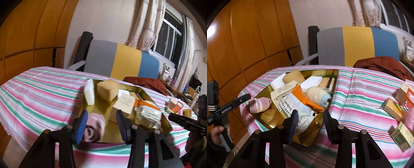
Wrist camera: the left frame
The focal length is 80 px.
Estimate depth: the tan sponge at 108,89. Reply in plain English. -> Roughly 10.6in.
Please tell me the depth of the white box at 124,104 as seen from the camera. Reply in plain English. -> 8.2in from the camera.
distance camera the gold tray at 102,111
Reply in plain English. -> Maybe 9.9in.
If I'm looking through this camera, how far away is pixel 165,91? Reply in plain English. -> Maybe 21.8in.
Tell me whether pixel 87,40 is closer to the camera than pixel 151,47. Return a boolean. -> true
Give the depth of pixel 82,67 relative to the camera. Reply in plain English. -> Roughly 42.5in.
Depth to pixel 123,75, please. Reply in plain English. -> It's 41.1in away.
